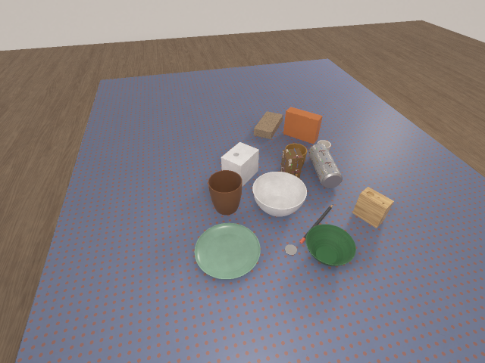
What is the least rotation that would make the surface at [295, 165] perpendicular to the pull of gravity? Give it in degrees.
90 deg
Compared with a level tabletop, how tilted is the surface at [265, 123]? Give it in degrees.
0 deg
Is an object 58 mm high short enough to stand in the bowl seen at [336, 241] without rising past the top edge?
no
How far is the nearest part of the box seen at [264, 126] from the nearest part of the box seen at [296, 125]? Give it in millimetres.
26 mm
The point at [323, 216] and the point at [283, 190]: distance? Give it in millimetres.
114 mm
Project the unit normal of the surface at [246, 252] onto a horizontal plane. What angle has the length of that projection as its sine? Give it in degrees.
2 deg
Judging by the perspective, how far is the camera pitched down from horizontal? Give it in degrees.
43 deg
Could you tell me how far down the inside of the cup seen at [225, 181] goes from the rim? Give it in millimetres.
81 mm
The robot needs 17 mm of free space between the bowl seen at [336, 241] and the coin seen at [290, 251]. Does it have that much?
yes
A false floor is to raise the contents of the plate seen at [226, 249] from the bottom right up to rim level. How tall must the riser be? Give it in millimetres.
12 mm
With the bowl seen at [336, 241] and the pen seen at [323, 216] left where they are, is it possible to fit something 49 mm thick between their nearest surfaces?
no
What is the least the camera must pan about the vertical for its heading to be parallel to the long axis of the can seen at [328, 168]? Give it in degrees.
5 deg
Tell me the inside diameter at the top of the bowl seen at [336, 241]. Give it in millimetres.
93 mm
